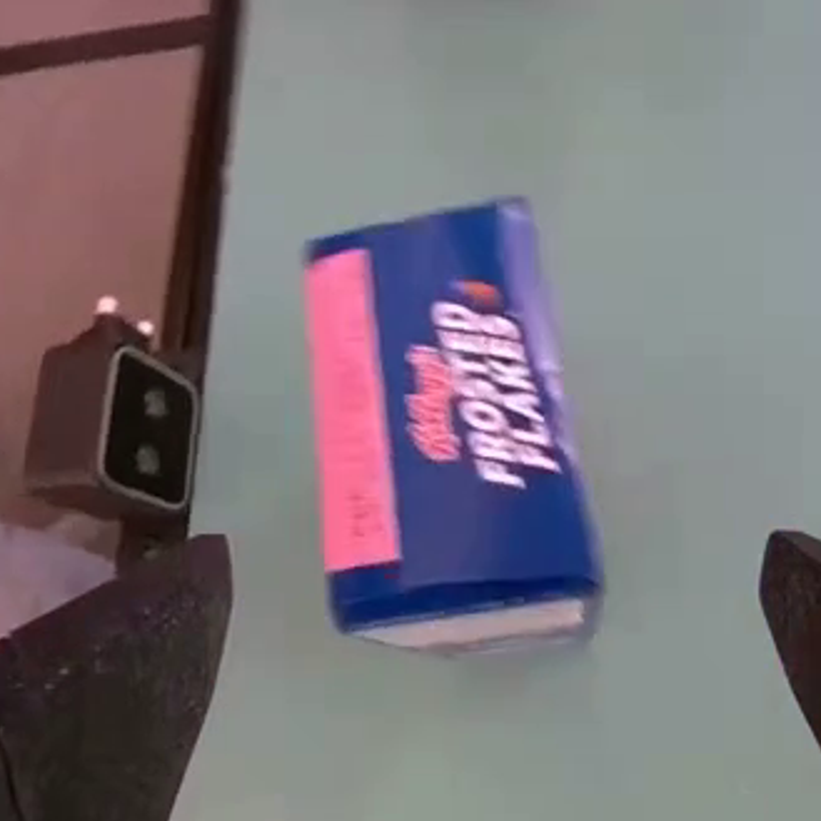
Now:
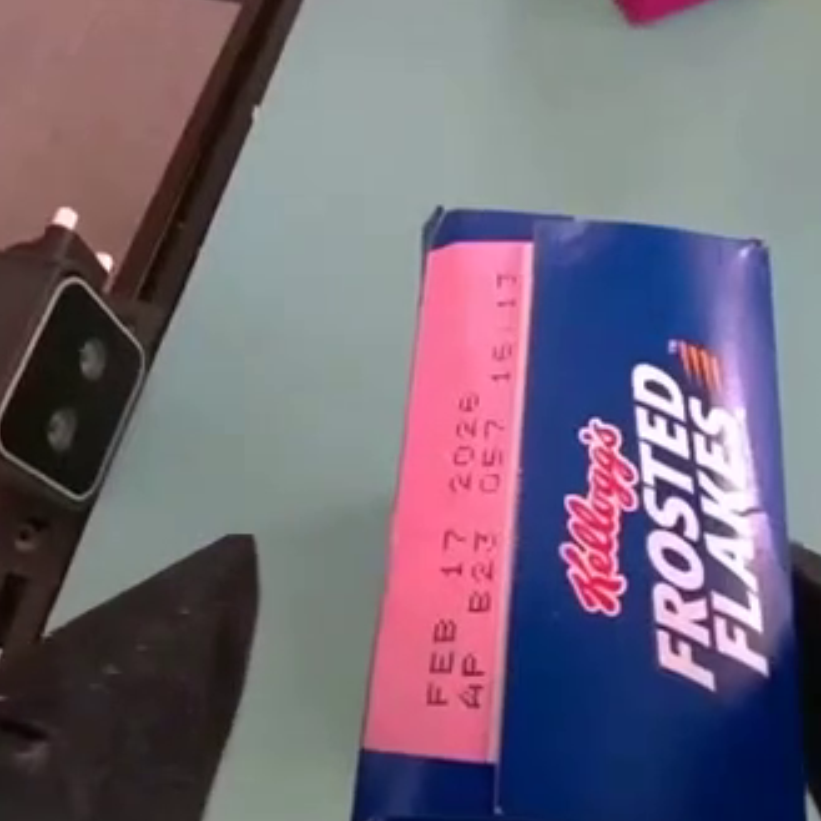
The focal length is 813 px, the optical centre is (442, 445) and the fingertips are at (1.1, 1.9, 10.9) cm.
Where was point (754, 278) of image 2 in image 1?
[517, 225]
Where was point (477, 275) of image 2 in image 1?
[335, 280]
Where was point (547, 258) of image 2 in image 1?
[379, 255]
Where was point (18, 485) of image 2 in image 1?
[131, 510]
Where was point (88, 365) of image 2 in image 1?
[152, 409]
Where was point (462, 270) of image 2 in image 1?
[325, 279]
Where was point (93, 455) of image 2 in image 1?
[177, 473]
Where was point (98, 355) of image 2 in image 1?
[158, 399]
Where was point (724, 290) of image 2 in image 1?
[497, 239]
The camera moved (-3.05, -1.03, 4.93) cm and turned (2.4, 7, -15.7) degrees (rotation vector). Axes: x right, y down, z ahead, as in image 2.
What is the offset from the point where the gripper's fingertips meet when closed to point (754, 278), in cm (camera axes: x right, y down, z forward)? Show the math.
Same point in image 1: (517, 225)
Lens distortion: small
Without the rotation = (517, 225) rotated by (-2.4, -7, 15.7) degrees = (470, 277)
Parallax in x = 470 - 754 = -284 px
Pixels from centre = 470 - 442 = 28 px
Depth = (focal length * move right - pixels from centre * move ahead) / parallax = (813 * (-3.05) - 28 * 4.93) / (-284) = (-2479.65 - 138.04) / (-284) = -2617.69 / (-284) = 9.2 cm
Right of the camera = (x - centre x) * depth / focal length = (754 - 442) * 9.2 / 813 = 3.5 cm
Down from the camera = (y - centre y) * depth / focal length = (278 - 445) * 9.2 / 813 = -1.9 cm
From the fingertips = (right, down, depth) - fingertips = (3.5, -1.9, 9.2) - (1.1, 1.9, 10.9) = (2.4, -3.8, -1.7) cm
Would closing now pinch that exact spot? no
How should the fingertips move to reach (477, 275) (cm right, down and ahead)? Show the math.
Same point in image 1: (335, 280)
Lens distortion: small
Without the rotation = (335, 280) rotated by (-2.4, -7, 15.7) degrees = (280, 275)
Parallax in x = 280 - 477 = -197 px
Pixels from centre = 280 - 442 = -162 px
Depth = (focal length * move right - pixels from centre * move ahead) / parallax = (813 * (-3.05) - (-162) * 4.93) / (-197) = (-2479.65 - (-798.66)) / (-197) = -1680.99 / (-197) = 8.5 cm
Right of the camera = (x - centre x) * depth / focal length = (477 - 442) * 8.5 / 813 = 0.4 cm
Down from the camera = (y - centre y) * depth / focal length = (275 - 445) * 8.5 / 813 = -1.8 cm
From the fingertips = (right, down, depth) - fingertips = (0.4, -1.8, 8.5) - (1.1, 1.9, 10.9) = (-0.7, -3.7, -2.4) cm
Would closing now pinch that exact spot? no
